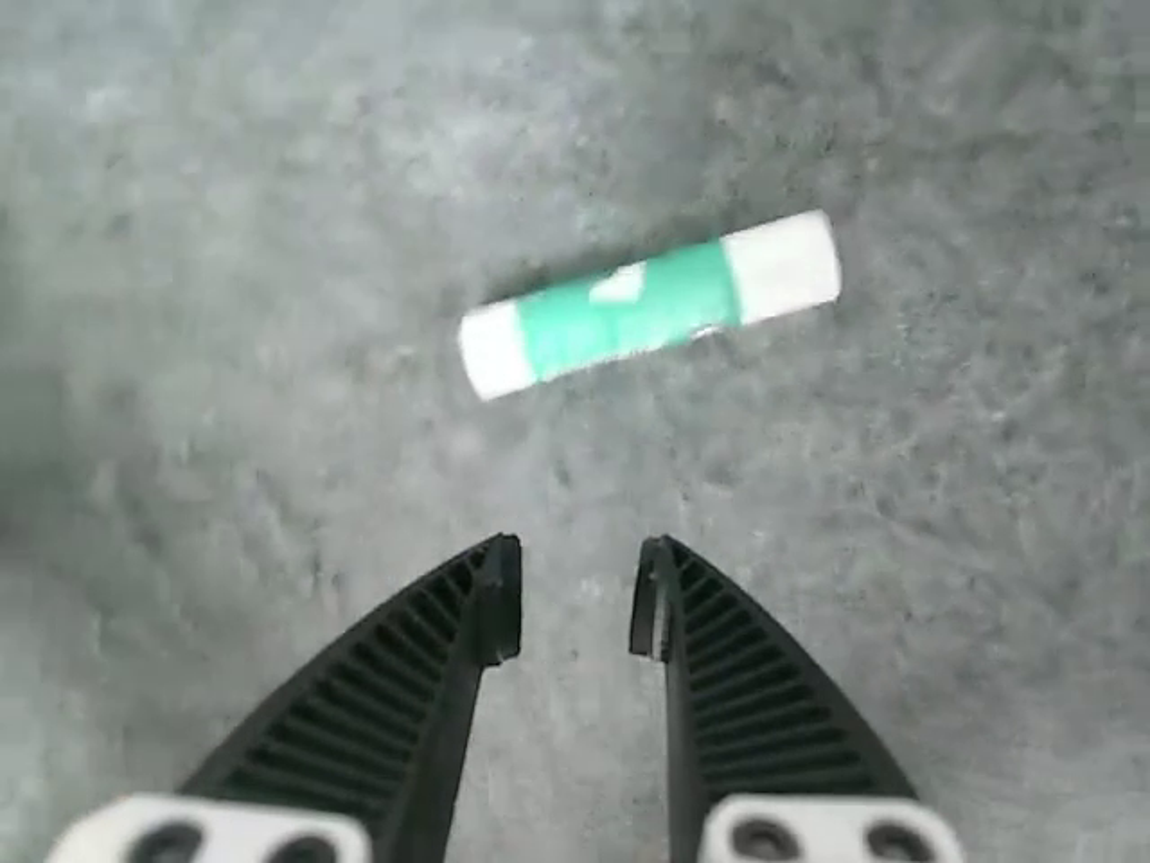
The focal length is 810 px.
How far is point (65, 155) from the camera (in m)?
0.191
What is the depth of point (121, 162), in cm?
19.1
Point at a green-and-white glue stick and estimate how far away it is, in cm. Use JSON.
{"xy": [647, 302], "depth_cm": 17.4}
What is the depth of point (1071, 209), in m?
0.180
